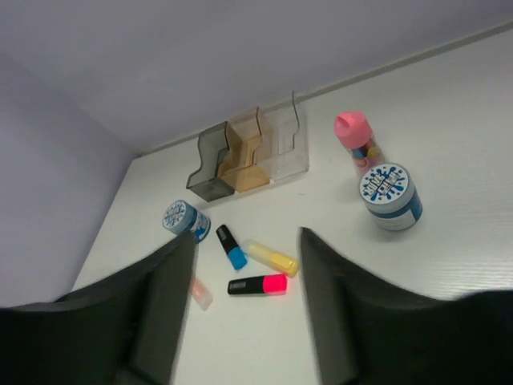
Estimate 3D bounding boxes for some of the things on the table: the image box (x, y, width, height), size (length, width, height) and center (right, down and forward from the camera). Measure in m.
1. blue and white jar: [359, 163, 63, 68]; [0.060, 0.059, 0.070]; [0.174, 0.010, 0.403] m
2. black and pink marker: [228, 274, 59, 21]; [0.101, 0.026, 0.016]; [0.000, 0.144, 0.486] m
3. yellow highlighter: [241, 240, 58, 37]; [0.117, 0.028, 0.016]; [0.019, 0.101, 0.504] m
4. black and blue marker: [216, 225, 32, 45]; [0.098, 0.026, 0.015]; [-0.044, 0.095, 0.561] m

